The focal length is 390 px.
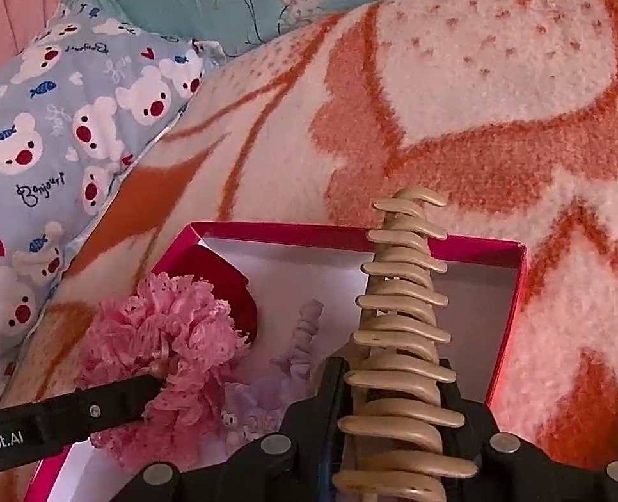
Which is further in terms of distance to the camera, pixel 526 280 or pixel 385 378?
pixel 526 280

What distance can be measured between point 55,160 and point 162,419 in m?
0.329

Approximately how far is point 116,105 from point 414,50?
32.6cm

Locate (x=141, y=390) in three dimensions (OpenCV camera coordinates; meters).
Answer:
(-0.073, 0.057, 0.150)

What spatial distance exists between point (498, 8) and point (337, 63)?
0.144 meters

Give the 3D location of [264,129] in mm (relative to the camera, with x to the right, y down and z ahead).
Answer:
(-40, -103, 327)

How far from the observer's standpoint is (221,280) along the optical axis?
22.6 cm

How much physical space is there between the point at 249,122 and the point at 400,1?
17.1 cm

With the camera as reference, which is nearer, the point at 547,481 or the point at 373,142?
the point at 547,481

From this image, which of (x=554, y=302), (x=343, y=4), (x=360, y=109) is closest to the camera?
(x=554, y=302)

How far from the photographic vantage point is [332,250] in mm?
201

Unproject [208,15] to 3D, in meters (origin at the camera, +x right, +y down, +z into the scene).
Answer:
(-0.137, -0.290, 0.421)

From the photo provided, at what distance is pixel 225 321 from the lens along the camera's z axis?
0.562 ft

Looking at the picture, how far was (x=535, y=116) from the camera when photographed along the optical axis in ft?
0.656

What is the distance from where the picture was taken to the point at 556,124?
0.190 metres

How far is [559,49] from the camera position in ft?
0.682

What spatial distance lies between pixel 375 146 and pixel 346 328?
12.8cm

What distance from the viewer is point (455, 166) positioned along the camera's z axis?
209 millimetres

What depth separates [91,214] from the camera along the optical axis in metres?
0.406

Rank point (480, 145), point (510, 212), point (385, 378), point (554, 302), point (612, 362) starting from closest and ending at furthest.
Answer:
1. point (385, 378)
2. point (612, 362)
3. point (554, 302)
4. point (510, 212)
5. point (480, 145)

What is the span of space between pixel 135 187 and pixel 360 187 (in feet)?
0.955

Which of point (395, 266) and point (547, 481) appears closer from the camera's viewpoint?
point (547, 481)

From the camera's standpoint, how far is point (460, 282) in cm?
16.0
